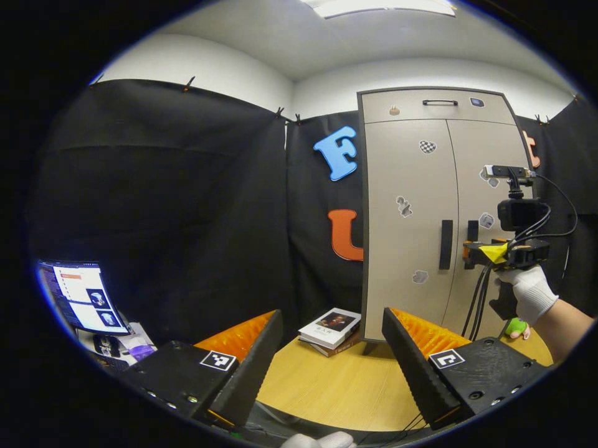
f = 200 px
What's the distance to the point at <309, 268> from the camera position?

About 1.156 m.

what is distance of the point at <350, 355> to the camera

About 0.619 m.

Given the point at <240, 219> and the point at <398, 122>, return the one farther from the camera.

The point at <240, 219>.

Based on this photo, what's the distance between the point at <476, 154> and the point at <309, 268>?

About 1.048 m.

